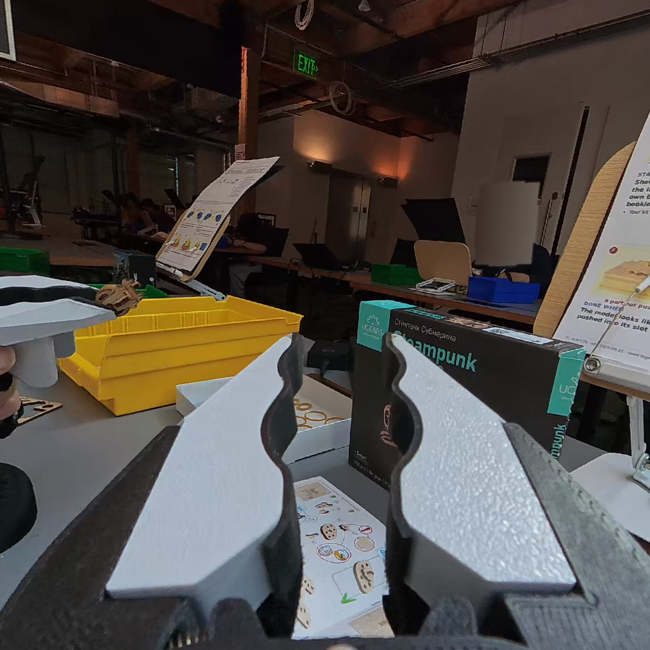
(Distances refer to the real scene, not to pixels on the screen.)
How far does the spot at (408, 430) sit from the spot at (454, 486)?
2.4 centimeters
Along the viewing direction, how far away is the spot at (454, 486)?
7.5 centimeters
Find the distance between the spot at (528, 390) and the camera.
27.0 centimeters
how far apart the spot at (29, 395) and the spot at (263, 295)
412.3 centimeters
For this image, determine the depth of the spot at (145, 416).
51.8 centimeters
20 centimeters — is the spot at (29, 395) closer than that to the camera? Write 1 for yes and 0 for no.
0
